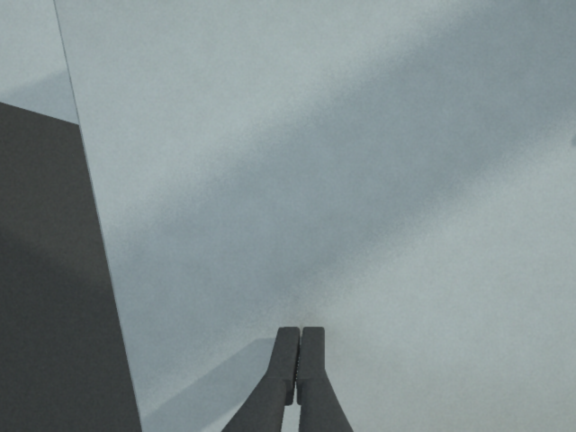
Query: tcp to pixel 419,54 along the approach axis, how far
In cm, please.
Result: 1.5 cm
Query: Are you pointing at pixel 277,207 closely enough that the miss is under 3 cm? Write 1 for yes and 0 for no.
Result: 0
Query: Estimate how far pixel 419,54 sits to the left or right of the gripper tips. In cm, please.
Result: right: 4.5 cm
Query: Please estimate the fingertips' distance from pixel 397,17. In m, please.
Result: 0.128 m
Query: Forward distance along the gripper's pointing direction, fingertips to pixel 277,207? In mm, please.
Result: 11 mm
